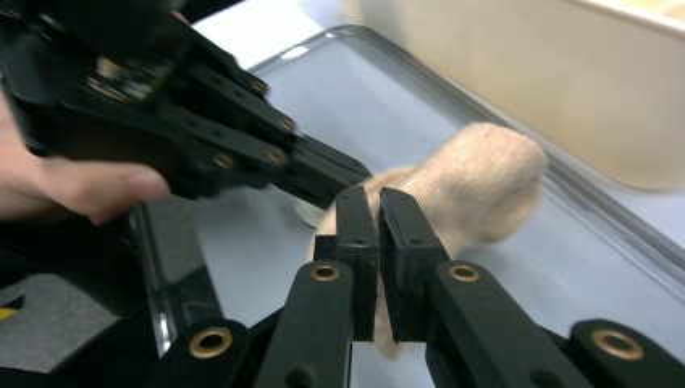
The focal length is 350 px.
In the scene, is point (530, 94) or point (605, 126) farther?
point (530, 94)

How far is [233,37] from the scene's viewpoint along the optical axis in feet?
1.05

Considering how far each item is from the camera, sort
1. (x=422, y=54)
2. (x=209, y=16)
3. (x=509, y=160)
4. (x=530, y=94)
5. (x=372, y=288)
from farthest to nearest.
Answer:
(x=209, y=16) → (x=422, y=54) → (x=530, y=94) → (x=509, y=160) → (x=372, y=288)

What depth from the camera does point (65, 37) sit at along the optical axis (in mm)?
107

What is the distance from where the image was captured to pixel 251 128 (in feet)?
0.50

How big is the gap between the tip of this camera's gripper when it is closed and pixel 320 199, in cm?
4.9

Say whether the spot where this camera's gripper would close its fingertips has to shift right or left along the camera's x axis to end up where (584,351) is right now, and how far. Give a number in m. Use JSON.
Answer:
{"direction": "right", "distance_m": 0.026}

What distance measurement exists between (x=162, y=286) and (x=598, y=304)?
0.635 ft

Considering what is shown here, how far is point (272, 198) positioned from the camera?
0.20 m

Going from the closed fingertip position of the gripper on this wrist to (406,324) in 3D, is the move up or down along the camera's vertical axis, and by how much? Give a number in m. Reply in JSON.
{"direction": "down", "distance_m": 0.021}

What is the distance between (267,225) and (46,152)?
0.325 ft

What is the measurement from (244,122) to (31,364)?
1.10 m

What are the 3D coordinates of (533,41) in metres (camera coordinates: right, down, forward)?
(0.084, -0.066, 0.151)

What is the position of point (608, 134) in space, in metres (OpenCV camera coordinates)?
(0.113, -0.025, 0.147)

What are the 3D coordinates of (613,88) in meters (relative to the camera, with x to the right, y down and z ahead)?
(0.104, -0.041, 0.134)

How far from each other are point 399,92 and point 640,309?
164 millimetres

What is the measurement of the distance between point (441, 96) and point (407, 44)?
0.05 meters

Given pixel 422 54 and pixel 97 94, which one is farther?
pixel 422 54

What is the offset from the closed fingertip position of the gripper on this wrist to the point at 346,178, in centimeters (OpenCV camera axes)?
(-0.7, -1.3, 4.1)

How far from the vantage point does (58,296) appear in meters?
0.96

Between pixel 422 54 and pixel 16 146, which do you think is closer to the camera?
pixel 16 146

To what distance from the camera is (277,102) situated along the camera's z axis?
0.818 feet

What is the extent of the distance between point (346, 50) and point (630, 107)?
7.46 inches

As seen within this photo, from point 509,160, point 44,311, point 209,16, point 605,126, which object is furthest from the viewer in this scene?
point 44,311

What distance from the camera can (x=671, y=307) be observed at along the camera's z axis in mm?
128

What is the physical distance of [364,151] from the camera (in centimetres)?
20.5

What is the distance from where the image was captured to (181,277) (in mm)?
178
